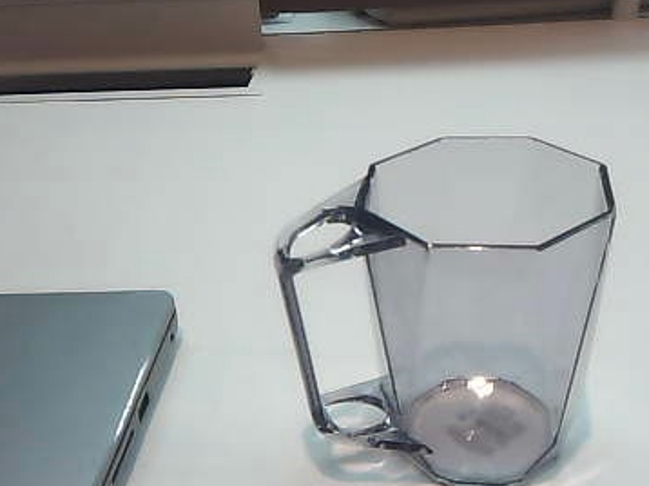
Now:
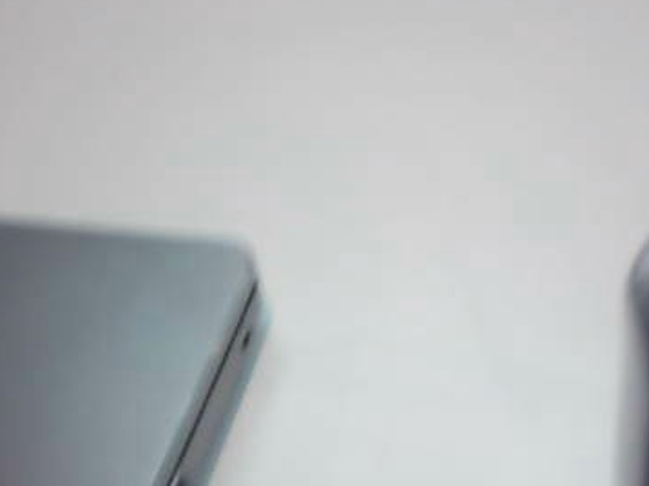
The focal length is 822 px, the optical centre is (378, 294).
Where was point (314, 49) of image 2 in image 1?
[194, 209]
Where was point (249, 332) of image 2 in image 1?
[173, 335]
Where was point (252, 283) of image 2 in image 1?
[173, 310]
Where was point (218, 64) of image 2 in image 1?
[134, 221]
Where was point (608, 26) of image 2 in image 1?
hidden
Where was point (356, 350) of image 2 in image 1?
[230, 343]
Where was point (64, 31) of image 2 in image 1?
[30, 210]
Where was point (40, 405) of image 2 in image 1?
[72, 365]
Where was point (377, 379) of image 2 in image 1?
[242, 353]
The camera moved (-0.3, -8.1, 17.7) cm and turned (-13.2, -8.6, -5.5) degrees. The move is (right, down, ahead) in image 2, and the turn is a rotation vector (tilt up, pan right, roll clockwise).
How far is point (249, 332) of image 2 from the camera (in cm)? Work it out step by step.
Match in image 1: (173, 335)
Lens distortion: small
Without the rotation = (173, 335) rotated by (13.2, 8.6, 5.5) degrees = (304, 131)
Shift in y = 131 − 332 = -201 px
Pixels from centre = 131 − 294 = -163 px
Depth = (focal length × move down − pixels from centre × move ahead) ÷ shift = (822 × (-8.1) − (-163) × 17.7) ÷ (-201) = (-6658.2 − (-2885.1)) ÷ (-201) = -3773.1 ÷ (-201) = 18.8 cm
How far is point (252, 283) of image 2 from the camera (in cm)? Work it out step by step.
Match in image 1: (173, 310)
Lens distortion: small
Without the rotation = (173, 310) rotated by (13.2, 8.6, 5.5) degrees = (306, 106)
Shift in y = 106 − 283 = -177 px
Pixels from centre = 106 − 294 = -188 px
Depth = (focal length × move down − pixels from centre × move ahead) ÷ shift = (822 × (-8.1) − (-188) × 17.7) ÷ (-177) = (-6658.2 − (-3327.6)) ÷ (-177) = -3330.6 ÷ (-177) = 18.8 cm
